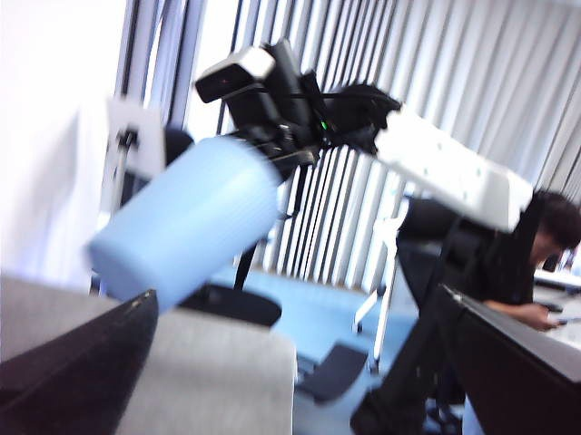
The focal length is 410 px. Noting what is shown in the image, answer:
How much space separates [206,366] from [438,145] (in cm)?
62.0

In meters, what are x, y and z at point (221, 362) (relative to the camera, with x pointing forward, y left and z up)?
(0.820, 0.150, -0.286)

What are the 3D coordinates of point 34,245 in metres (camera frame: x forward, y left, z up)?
(1.237, 0.783, -0.081)

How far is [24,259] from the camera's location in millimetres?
1206

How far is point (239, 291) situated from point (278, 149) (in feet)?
5.721

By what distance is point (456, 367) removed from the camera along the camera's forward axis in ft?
0.393

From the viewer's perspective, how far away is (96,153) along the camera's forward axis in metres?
1.498

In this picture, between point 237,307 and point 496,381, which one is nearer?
point 496,381

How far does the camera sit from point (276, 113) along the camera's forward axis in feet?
1.273

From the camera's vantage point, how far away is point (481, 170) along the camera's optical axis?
1.364 feet

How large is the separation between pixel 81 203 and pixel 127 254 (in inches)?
53.30

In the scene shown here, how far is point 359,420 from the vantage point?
0.602 m

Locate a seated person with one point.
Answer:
(536,255)

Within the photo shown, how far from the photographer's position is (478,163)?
16.30 inches

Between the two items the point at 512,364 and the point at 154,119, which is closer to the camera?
the point at 512,364

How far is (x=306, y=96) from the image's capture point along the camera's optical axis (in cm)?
40.1

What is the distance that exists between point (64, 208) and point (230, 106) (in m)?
1.197

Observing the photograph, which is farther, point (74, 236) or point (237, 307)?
point (237, 307)
